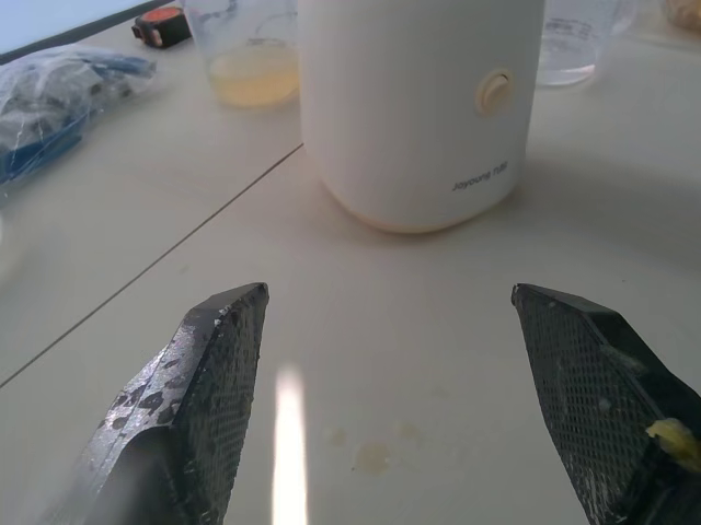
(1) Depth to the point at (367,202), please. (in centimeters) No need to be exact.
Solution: 24 cm
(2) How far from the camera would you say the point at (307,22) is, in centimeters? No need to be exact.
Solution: 21 cm
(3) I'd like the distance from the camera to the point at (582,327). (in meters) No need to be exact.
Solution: 0.07 m
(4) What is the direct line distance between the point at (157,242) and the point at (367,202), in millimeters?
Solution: 139 mm
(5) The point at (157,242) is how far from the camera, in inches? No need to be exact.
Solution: 11 in
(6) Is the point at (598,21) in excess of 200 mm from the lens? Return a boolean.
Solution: true
